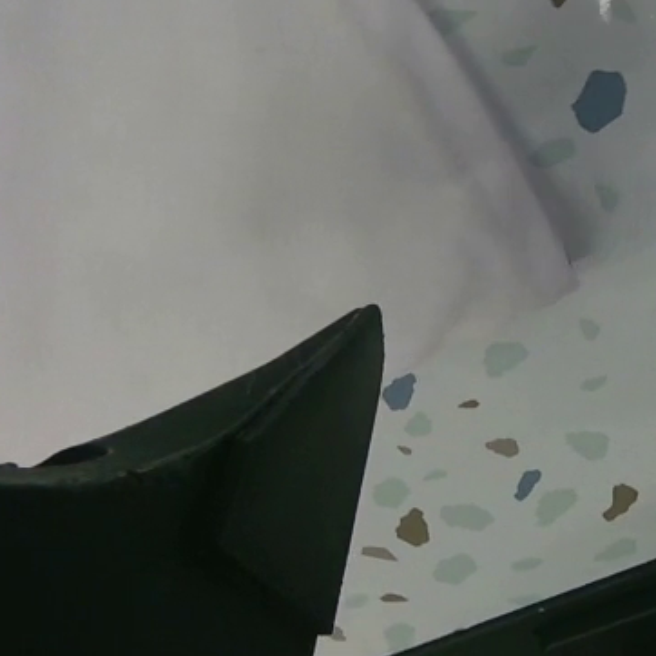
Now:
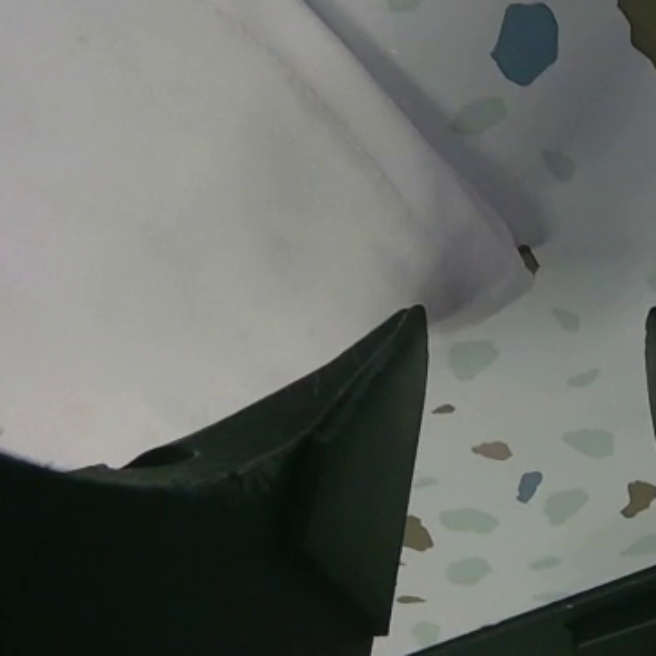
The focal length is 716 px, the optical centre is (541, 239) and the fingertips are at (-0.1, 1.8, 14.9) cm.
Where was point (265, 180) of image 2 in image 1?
[374, 183]
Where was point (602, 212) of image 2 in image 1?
[634, 239]
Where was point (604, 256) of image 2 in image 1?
[630, 276]
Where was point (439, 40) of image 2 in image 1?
[535, 90]
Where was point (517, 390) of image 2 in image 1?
[536, 390]
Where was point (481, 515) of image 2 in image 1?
[479, 511]
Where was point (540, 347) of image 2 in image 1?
[563, 351]
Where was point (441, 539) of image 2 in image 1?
[437, 534]
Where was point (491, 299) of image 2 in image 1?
[534, 304]
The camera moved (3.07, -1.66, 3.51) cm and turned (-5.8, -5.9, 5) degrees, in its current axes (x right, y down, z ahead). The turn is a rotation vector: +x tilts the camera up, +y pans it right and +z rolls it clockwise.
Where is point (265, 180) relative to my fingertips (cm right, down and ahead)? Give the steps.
Match in image 1: (374, 183)
Lens distortion: small
Corrected for the turn = (374, 183) rotated by (5.8, 5.9, -5) degrees = (441, 123)
Parallax in x = 441 - 265 = 176 px
Pixels from centre = 441 - 541 = -100 px
Depth = (focal length * move right - pixels from centre * move ahead) / parallax = (716 * 3.07 - (-100) * 3.51) / 176 = (2198.12 - (-351)) / 176 = 2549.12 / 176 = 14.5 cm
Right of the camera = (x - centre x) * depth / focal length = (265 - 541) * 14.5 / 716 = -5.6 cm
Down from the camera = (y - centre y) * depth / focal length = (180 - 239) * 14.5 / 716 = -1.2 cm
From the fingertips = (right, down, depth) - fingertips = (-5.6, -1.2, 14.5) - (-0.1, 1.8, 14.9) = (-5.5, -3.0, -0.4) cm
If I closed now, would that point be between the fingertips? no
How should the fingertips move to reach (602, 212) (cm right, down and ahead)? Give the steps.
Match in image 1: (634, 239)
Lens distortion: small
Corrected for the turn = (634, 239) rotated by (5.8, 5.9, -5) degrees = (707, 154)
Parallax in x = 707 - 602 = 105 px
Pixels from centre = 707 - 541 = 166 px
Depth = (focal length * move right - pixels from centre * move ahead) / parallax = (716 * 3.07 - 166 * 3.51) / 105 = (2198.12 - 582.66) / 105 = 1615.46 / 105 = 15.4 cm
Right of the camera = (x - centre x) * depth / focal length = (602 - 541) * 15.4 / 716 = 1.3 cm
Down from the camera = (y - centre y) * depth / focal length = (212 - 239) * 15.4 / 716 = -0.6 cm
From the fingertips = (right, down, depth) - fingertips = (1.3, -0.6, 15.4) - (-0.1, 1.8, 14.9) = (1.4, -2.4, 0.5) cm
If I closed now, would that point be between the fingertips? no
